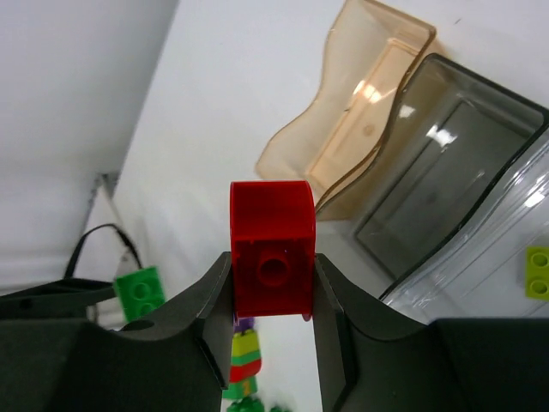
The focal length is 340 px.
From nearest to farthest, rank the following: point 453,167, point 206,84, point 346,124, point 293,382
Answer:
point 453,167 < point 346,124 < point 293,382 < point 206,84

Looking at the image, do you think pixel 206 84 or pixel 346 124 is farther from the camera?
pixel 206 84

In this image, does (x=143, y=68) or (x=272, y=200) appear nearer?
(x=272, y=200)

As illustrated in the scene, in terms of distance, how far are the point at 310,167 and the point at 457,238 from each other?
171 millimetres

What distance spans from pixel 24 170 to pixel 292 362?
2.205 feet

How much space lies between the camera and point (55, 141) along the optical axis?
675mm

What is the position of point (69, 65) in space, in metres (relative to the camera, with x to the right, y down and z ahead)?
(-0.379, -0.259, 0.598)

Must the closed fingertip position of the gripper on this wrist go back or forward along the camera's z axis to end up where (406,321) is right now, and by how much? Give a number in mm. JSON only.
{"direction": "back", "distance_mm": 76}

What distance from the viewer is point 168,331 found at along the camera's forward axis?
65 millimetres

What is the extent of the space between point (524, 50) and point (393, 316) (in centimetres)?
24.3

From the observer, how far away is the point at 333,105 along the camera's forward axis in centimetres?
31.9

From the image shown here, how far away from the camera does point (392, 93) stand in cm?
29.1

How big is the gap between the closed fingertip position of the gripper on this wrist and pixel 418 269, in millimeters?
114

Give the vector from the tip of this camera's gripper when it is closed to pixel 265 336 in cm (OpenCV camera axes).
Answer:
(-1.5, 12.4, 24.1)

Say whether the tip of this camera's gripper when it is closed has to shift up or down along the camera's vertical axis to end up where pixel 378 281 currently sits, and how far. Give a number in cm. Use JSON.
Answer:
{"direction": "down", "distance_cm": 4.0}

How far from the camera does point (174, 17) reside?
56.8 centimetres

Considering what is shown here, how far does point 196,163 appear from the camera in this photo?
502 mm

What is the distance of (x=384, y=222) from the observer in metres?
0.293

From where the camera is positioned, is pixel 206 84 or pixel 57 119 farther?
pixel 57 119

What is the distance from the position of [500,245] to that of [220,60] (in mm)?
411

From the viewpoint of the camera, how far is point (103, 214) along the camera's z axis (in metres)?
0.752

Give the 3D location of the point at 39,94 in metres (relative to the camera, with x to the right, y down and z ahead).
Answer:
(-0.437, -0.209, 0.605)

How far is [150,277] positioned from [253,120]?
233 millimetres

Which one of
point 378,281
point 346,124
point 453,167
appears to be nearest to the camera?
point 453,167

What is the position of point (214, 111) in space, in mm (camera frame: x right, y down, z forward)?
(-93, -140, 476)

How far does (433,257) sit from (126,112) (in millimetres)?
694

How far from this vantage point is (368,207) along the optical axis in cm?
30.4
